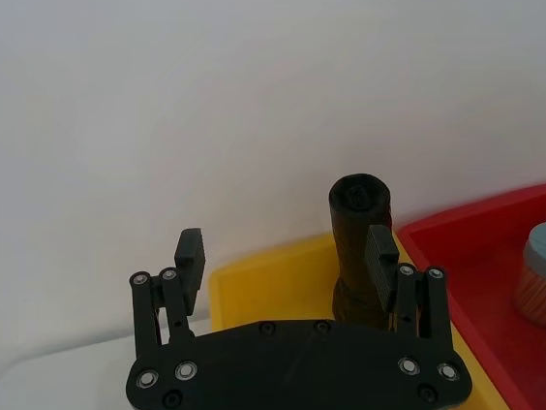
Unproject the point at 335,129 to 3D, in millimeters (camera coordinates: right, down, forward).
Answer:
(52, -63, 316)

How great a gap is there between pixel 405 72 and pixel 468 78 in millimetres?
54

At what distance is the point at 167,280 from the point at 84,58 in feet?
0.62

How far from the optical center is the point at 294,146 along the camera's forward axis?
0.32m

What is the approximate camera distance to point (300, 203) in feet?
1.20

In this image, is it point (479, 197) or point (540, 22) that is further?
point (479, 197)

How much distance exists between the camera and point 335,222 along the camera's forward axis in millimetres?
274

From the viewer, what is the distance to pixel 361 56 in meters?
0.28

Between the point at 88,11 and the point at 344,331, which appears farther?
the point at 88,11

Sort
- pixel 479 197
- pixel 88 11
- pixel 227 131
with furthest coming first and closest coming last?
pixel 479 197
pixel 227 131
pixel 88 11

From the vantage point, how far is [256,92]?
28.9cm

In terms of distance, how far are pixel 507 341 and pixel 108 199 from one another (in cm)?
37.2

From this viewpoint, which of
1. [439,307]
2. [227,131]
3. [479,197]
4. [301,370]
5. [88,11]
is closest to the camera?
[301,370]

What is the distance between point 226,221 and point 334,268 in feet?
0.41

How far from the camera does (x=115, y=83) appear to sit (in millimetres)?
272

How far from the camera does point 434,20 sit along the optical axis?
26.7 centimetres

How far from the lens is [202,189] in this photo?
34.1 cm

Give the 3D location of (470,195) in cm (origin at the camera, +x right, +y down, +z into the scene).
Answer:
(20.0, -1.0, 38.2)

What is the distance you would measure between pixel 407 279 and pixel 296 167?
204mm

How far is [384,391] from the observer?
103mm

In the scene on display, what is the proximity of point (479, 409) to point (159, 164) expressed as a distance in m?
0.29

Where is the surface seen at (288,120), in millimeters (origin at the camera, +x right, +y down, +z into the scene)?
(13, -68, 307)

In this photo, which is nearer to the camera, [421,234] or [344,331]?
[344,331]
